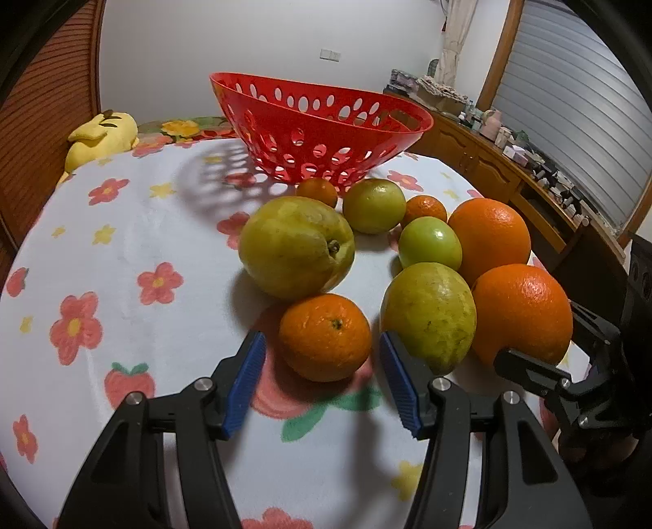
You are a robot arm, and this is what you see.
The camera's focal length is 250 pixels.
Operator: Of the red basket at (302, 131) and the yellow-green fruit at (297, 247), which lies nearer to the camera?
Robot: the yellow-green fruit
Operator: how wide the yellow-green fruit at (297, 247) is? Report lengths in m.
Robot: 0.055 metres
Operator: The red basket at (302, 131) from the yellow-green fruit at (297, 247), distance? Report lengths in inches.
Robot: 4.1 inches
